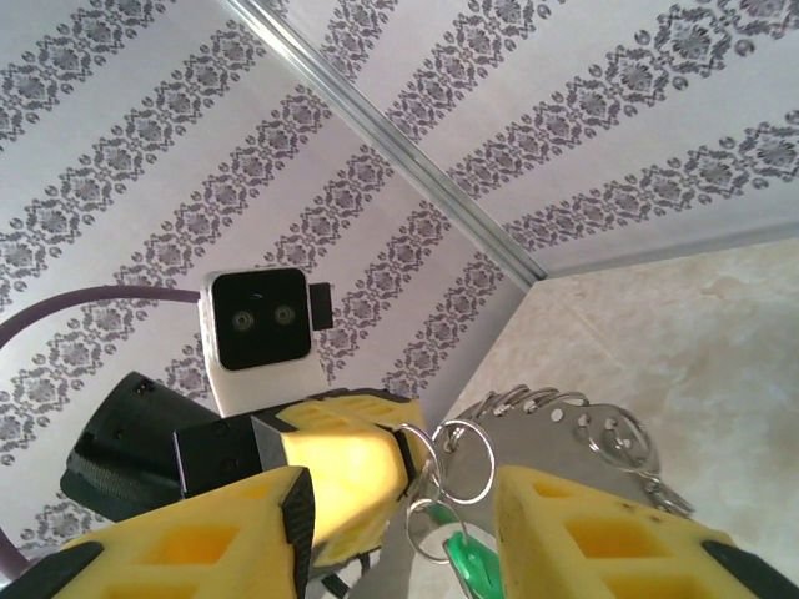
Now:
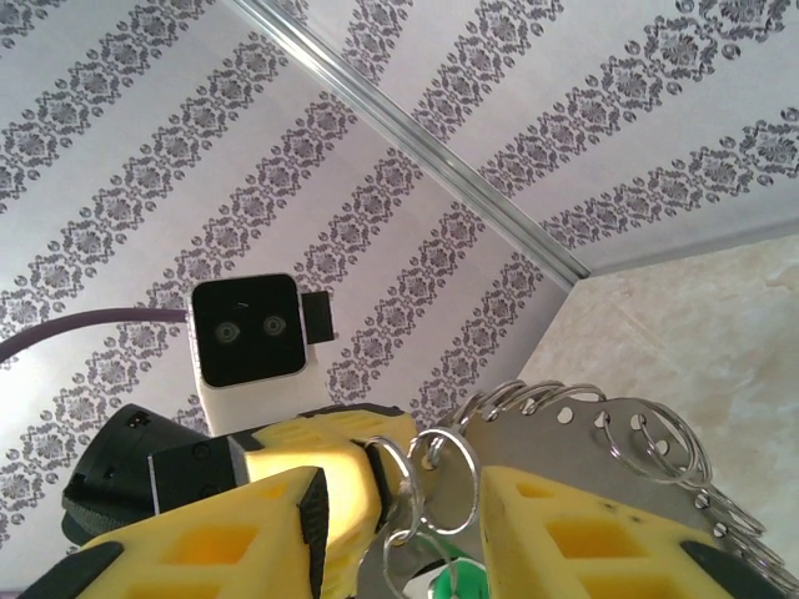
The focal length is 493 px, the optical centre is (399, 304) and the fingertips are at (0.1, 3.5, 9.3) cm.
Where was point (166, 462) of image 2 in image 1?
[187, 437]
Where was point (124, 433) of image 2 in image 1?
[131, 399]
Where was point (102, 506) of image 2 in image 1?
[113, 464]
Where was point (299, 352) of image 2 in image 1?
[304, 339]
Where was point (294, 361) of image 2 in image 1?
[299, 347]
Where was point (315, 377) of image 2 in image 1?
[312, 363]
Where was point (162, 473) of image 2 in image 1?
[184, 447]
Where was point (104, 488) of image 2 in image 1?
[112, 447]
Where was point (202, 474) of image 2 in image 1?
[222, 449]
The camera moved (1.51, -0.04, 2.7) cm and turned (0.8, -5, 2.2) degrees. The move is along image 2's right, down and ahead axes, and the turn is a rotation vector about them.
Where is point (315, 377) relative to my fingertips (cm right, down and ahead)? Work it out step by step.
Same point in image 1: (312, 363)
Lens distortion: small
Corrected for the turn = (312, 363) rotated by (-0.8, 5, -2.2) degrees = (358, 372)
Parallax in x = 358 - 315 = 43 px
Pixels from centre = 358 - 399 = -41 px
Depth = (focal length * move right - pixels from centre * move ahead) / parallax = (493 * 1.51 - (-41) * 2.7) / 43 = (744.43 - (-110.7)) / 43 = 855.13 / 43 = 19.9 cm
Right of the camera = (x - centre x) * depth / focal length = (315 - 399) * 19.9 / 493 = -3.4 cm
Down from the camera = (y - centre y) * depth / focal length = (377 - 304) * 19.9 / 493 = 2.9 cm
Offset = (right, down, depth) - fingertips = (-3.4, 2.9, 19.9) - (0.1, 3.5, 9.3) = (-3.5, -0.6, 10.6) cm
Between the fingers? no
